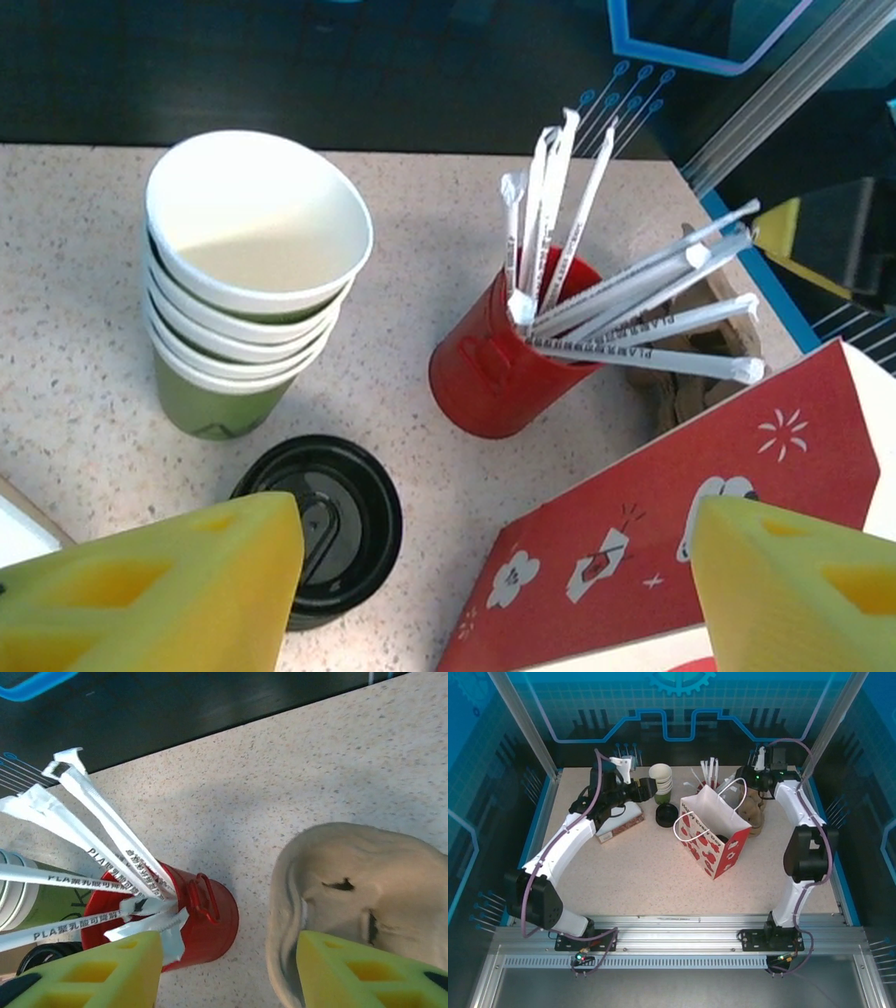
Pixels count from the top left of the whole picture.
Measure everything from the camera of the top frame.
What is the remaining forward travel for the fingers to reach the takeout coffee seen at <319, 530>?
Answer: Approx. 15.9 centimeters.
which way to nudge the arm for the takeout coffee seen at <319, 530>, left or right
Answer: Left.
